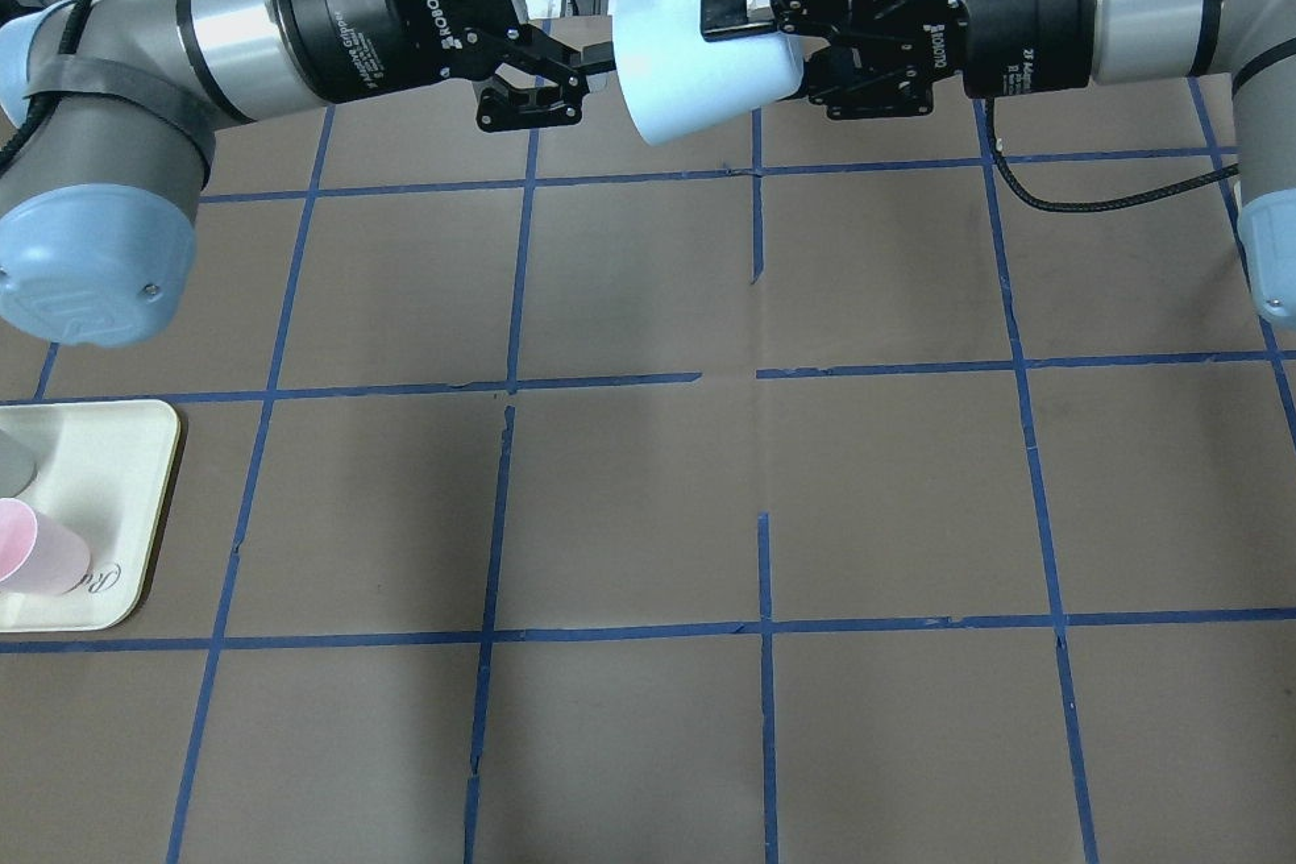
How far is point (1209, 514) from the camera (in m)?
0.807
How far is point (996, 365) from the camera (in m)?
0.875
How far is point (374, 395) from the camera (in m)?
0.902
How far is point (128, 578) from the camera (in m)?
0.831
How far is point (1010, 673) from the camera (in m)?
0.766
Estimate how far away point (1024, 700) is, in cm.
75.0
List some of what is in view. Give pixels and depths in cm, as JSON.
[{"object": "cream plastic tray", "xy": [106, 464], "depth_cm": 87.8}]
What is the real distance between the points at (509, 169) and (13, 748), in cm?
69.2
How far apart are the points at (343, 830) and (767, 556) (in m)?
0.407
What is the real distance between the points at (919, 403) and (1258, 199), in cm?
49.6
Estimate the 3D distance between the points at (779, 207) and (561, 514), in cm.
38.7
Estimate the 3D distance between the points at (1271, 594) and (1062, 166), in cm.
46.2
